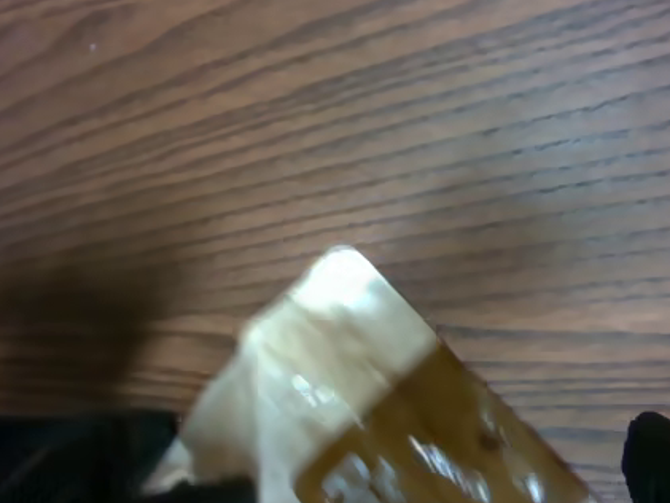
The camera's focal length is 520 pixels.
Q: lateral offset of the packet at 344,411 from the end effector's fingertips. [millimeters]
Measured left/right from the fingertips, the packet at 344,411 sits 13 mm to the left.
fingertips to the packet at 344,411, forward component along the tool axis only? [millimeters]
Projected onto the approach axis, the distance from the fingertips to the packet at 344,411 comes to 64 mm.
